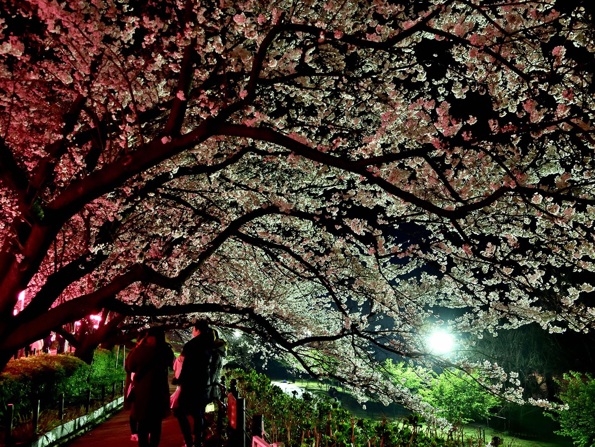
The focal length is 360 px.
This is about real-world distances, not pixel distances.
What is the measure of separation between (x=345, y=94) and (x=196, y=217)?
4990 millimetres

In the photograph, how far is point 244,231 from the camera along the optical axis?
10535 mm

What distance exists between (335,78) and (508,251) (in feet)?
17.5

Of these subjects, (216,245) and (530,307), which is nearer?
(216,245)

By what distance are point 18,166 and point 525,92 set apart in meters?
7.93

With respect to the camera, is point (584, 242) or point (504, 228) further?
point (504, 228)

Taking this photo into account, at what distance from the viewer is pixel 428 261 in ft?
24.5

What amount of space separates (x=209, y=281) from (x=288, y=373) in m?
52.6

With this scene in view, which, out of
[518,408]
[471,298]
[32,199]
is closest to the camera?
[32,199]

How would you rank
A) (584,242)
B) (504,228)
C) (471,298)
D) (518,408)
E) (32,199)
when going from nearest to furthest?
1. (32,199)
2. (584,242)
3. (504,228)
4. (471,298)
5. (518,408)

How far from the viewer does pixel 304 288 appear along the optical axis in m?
13.0

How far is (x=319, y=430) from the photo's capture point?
21.8 feet

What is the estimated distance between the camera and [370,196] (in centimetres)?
841

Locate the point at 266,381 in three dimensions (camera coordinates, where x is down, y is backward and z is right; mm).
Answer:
(5328, -12232, -1054)

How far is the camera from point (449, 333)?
987 cm

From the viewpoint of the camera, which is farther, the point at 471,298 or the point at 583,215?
the point at 471,298

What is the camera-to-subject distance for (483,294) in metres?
8.84

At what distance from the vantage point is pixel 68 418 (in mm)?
8570

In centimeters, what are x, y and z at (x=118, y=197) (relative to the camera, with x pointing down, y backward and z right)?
(-60, -829, -412)

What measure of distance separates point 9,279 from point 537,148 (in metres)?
9.48

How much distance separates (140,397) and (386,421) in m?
3.57

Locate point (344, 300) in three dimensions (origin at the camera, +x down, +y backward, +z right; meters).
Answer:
(1.64, -7.83, 1.01)

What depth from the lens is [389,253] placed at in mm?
9084
